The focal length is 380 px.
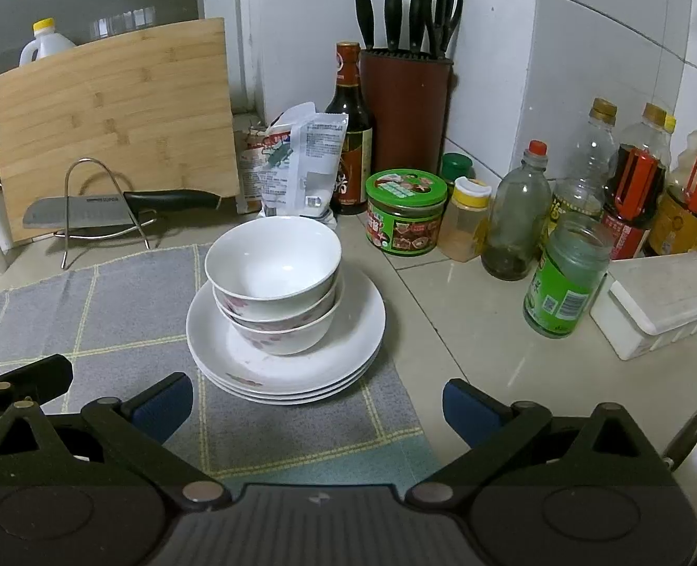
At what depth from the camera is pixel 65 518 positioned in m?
0.04

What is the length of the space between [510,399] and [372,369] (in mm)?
136

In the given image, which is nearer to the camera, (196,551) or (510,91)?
(196,551)

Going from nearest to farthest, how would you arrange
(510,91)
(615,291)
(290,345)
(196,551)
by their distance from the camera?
(196,551) → (290,345) → (615,291) → (510,91)

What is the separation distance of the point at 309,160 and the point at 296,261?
7.83 inches

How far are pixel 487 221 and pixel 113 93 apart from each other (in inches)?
19.93

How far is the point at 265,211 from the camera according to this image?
20.99 inches

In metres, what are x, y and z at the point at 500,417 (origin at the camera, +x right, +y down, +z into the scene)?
(0.042, 0.037, 0.096)

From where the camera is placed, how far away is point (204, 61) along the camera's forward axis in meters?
0.42

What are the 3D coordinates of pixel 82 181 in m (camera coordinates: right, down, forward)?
(-0.349, -0.137, 0.414)

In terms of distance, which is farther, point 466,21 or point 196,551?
point 466,21

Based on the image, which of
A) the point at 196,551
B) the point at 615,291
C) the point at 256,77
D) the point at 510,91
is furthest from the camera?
the point at 256,77

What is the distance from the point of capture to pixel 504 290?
0.45 metres

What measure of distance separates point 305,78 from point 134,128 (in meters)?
0.26

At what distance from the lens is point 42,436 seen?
0.06 m

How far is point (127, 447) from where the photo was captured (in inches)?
2.51

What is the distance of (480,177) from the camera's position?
1.613 ft

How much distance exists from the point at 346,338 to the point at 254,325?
3.90 inches

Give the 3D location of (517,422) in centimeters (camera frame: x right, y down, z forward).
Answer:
(4.1, 3.3, 8.3)

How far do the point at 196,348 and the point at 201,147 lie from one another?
280 mm

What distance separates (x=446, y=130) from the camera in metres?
0.54

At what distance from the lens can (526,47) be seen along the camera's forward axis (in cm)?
33.7

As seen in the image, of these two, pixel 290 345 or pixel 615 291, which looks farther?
pixel 615 291
